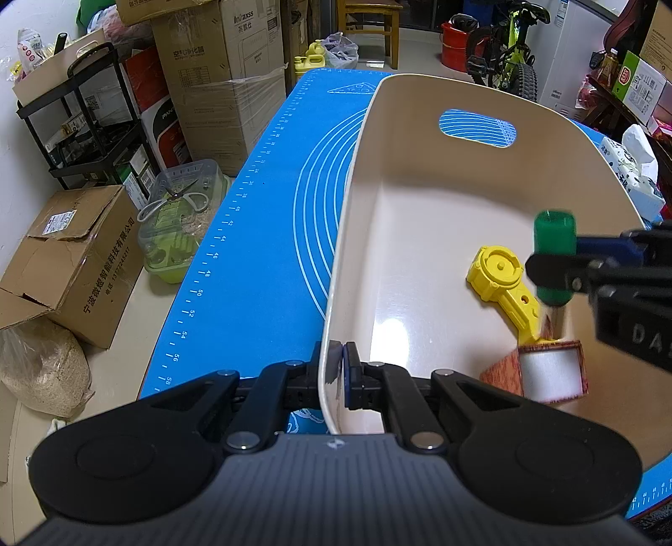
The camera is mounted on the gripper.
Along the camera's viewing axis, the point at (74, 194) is 698 mm out.
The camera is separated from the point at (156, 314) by 726 mm.
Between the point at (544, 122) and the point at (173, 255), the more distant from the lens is the point at (173, 255).
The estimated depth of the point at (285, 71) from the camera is 1060 mm.
